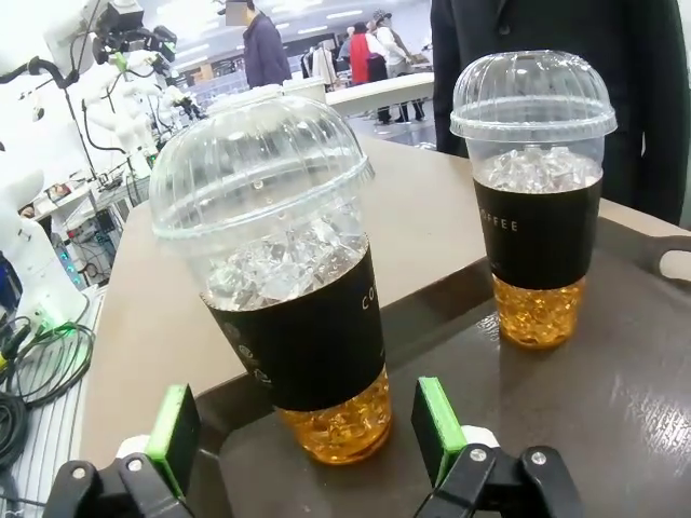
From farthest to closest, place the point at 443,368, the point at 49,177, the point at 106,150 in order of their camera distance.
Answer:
the point at 106,150 > the point at 49,177 > the point at 443,368

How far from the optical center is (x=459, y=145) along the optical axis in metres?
0.726

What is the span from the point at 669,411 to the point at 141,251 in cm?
69.0

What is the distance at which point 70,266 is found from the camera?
7.713 ft

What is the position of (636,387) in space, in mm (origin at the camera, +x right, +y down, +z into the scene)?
(176, 72, 184)

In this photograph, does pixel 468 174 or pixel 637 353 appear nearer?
pixel 637 353

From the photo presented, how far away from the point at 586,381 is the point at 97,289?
1015 mm

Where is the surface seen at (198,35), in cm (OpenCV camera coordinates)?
(-201.7, -318.9, 439.9)

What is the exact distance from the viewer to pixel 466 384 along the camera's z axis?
8.97 inches

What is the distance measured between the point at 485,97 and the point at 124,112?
2.691m

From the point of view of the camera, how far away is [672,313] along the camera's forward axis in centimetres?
22.0

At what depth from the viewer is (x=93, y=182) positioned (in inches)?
86.08

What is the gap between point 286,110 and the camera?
12.7 cm

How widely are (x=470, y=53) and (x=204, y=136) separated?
596mm

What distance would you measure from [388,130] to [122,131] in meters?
3.552

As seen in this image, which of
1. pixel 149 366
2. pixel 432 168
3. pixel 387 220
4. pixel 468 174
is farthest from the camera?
pixel 432 168

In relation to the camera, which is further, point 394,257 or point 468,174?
point 468,174

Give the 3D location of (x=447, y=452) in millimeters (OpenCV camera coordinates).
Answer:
(30, 54, 104)

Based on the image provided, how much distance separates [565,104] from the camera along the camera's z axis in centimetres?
15.2

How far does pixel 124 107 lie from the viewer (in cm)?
216.6

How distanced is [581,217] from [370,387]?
137mm

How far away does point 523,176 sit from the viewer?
0.172 m

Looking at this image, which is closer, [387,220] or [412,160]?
[387,220]
